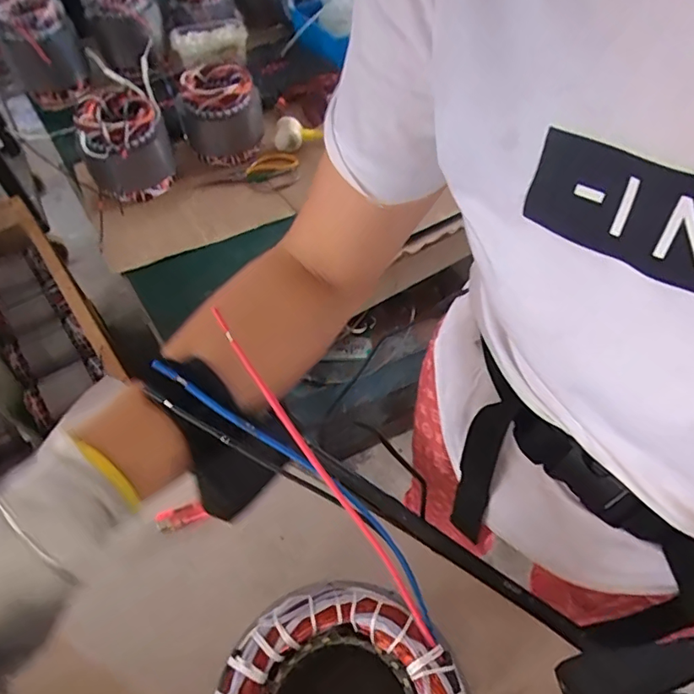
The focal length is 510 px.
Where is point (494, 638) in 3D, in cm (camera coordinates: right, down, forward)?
(12.7, 25.1, 43.7)

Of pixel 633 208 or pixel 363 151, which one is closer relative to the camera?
pixel 633 208

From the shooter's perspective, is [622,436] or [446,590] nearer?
[622,436]

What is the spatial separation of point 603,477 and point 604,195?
0.186m

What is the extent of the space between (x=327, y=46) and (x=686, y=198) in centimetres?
118.8

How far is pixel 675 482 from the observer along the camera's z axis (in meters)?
0.256

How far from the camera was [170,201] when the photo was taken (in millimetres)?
938

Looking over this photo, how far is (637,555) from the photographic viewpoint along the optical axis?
0.337 m

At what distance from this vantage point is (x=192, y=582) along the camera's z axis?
0.468m

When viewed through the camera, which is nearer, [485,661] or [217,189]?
[485,661]

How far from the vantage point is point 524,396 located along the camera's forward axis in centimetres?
33.5

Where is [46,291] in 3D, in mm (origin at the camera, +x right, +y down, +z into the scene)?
(-786, -145, 1330)

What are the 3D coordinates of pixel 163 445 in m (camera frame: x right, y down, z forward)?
(-0.104, 0.056, 0.288)

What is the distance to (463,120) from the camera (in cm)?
23.0

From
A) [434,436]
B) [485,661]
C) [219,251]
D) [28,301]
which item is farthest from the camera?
[28,301]

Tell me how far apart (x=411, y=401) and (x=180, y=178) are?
0.783 m

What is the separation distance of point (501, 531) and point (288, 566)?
0.211 metres

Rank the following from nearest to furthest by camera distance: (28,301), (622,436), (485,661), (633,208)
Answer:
(633,208)
(622,436)
(485,661)
(28,301)

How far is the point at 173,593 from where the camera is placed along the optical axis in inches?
18.06

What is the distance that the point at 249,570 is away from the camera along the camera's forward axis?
486 mm

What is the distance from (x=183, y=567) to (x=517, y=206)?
16.77 inches

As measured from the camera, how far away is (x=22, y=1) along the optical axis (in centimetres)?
114.5

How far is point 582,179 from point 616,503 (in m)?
0.209
